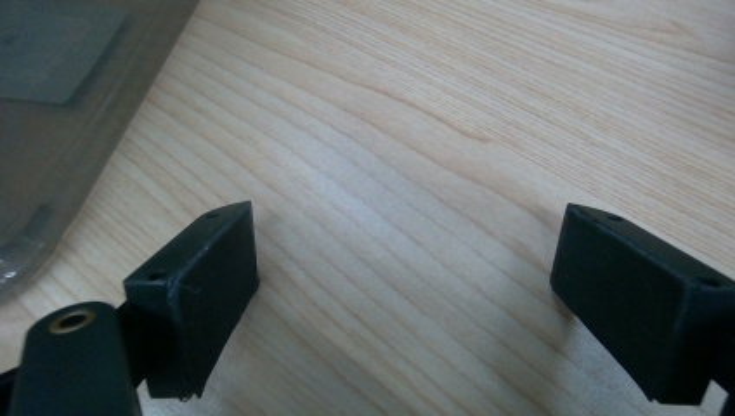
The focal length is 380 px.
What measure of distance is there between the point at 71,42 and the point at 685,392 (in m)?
0.20

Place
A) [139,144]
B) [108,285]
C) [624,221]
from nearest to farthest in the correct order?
[624,221]
[108,285]
[139,144]

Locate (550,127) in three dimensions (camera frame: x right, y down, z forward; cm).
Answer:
(6.1, -2.7, 12.5)

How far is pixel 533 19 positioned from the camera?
151 millimetres

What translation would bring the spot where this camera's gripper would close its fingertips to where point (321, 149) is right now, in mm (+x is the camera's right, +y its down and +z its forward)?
(-23, -25, 9)

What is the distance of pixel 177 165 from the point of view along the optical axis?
119 millimetres

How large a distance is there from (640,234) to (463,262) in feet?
0.14

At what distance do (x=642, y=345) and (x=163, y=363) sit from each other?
8.3 cm

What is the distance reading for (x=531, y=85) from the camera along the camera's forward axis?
0.439 feet

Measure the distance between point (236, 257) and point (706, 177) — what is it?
0.455 ft

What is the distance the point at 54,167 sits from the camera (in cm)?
11.7

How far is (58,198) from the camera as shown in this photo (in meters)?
0.11

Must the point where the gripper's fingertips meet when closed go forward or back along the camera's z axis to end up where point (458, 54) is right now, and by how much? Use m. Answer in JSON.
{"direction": "forward", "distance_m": 0.029}

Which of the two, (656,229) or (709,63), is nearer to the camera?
(656,229)

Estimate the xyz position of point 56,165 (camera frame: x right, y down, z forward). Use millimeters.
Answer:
(-97, -13, 117)

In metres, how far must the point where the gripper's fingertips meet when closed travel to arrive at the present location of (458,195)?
0.02

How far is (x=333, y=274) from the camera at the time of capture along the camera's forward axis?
0.10 meters

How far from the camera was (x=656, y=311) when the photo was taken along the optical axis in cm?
6.3

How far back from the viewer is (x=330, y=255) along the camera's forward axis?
10.4 centimetres

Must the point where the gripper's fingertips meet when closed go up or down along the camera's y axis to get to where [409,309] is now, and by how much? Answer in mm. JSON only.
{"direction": "down", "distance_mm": 20}

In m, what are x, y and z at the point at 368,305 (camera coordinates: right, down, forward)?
(0.000, 0.026, 0.098)

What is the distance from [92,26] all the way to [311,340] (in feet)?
0.49

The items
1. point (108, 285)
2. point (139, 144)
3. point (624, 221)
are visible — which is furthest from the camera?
point (139, 144)

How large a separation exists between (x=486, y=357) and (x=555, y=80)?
10.1 cm

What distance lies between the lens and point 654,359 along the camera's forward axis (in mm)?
63

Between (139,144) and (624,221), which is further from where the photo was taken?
(139,144)

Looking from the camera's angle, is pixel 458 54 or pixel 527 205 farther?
pixel 458 54
